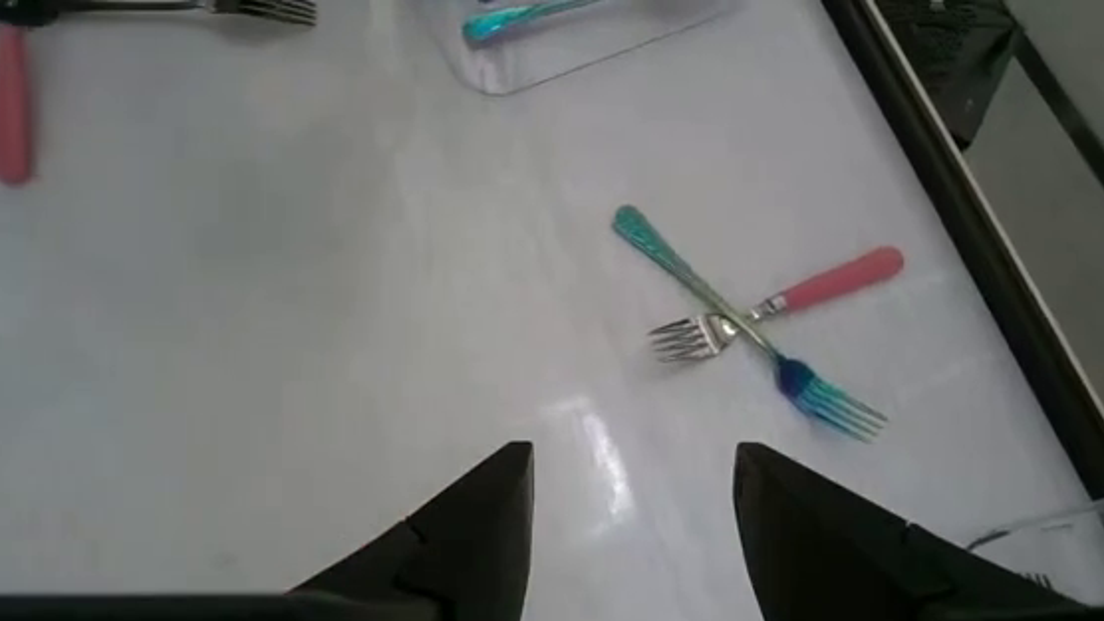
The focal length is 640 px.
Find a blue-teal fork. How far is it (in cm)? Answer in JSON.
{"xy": [817, 397], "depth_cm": 40.1}
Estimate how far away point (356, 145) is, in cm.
42.8
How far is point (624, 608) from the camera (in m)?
0.347
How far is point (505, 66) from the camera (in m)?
0.459
